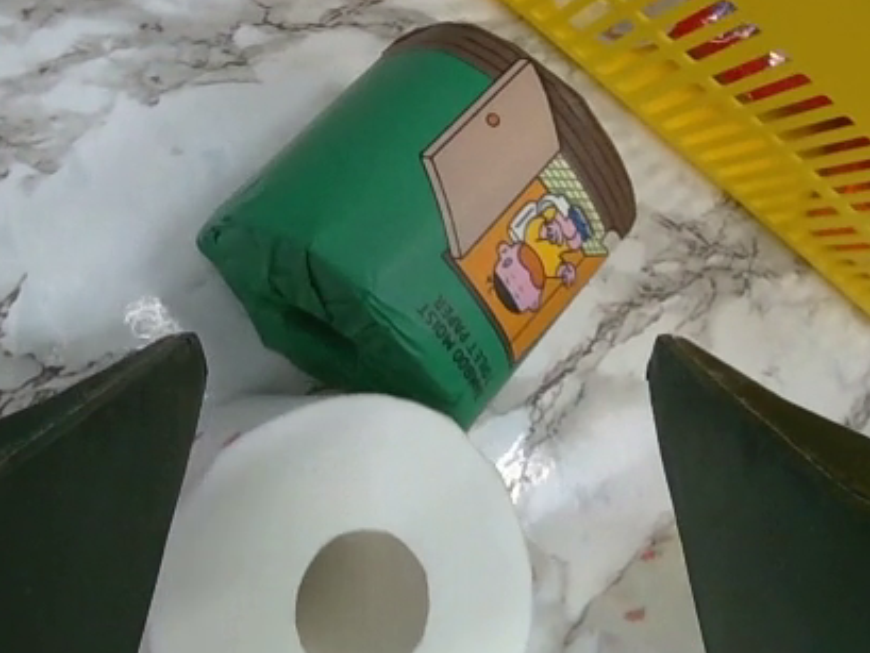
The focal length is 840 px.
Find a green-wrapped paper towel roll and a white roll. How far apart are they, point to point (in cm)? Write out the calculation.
Green-wrapped paper towel roll: at (413, 243), depth ≈ 24.5 cm
White roll: at (347, 590), depth ≈ 22.1 cm
Offset in the image plane ≈ 9.4 cm
Depth offset = 24.5 - 22.1 = 2.4 cm
Distance = √(offset in the image plane² + depth offset²) = √(9.4² + 2.4²) = 9.7 cm
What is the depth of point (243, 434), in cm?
21.0
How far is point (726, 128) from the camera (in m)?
0.406
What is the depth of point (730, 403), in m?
0.110
